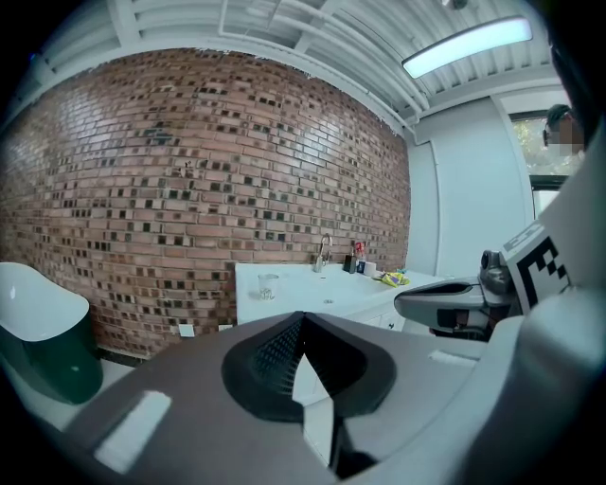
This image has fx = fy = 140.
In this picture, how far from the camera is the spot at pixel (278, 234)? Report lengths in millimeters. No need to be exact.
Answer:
848
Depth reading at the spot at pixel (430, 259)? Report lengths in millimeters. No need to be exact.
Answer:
1342
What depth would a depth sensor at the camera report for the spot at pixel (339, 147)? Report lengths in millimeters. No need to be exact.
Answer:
1008
